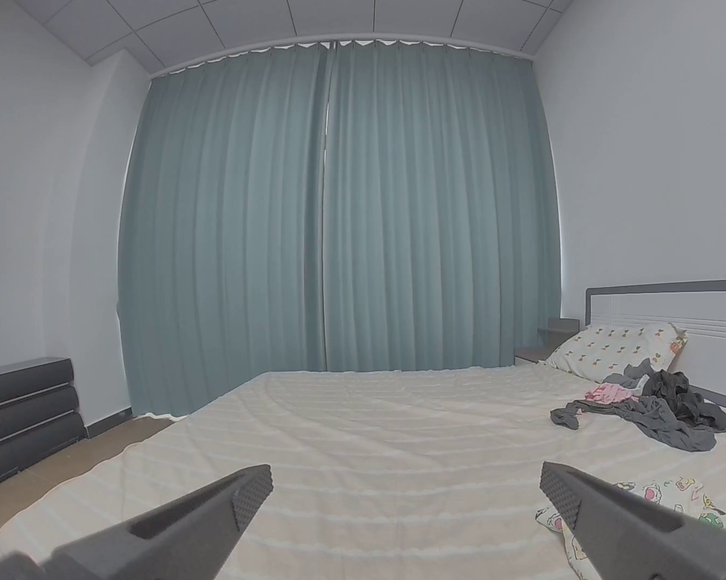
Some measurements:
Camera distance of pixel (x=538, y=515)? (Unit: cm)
31.6 cm
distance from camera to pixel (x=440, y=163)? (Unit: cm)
183.5 cm
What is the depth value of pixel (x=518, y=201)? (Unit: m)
1.816 m
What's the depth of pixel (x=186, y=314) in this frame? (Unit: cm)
183.7 cm
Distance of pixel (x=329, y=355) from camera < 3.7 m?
yes
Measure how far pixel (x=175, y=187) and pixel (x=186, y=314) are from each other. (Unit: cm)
93.4 cm
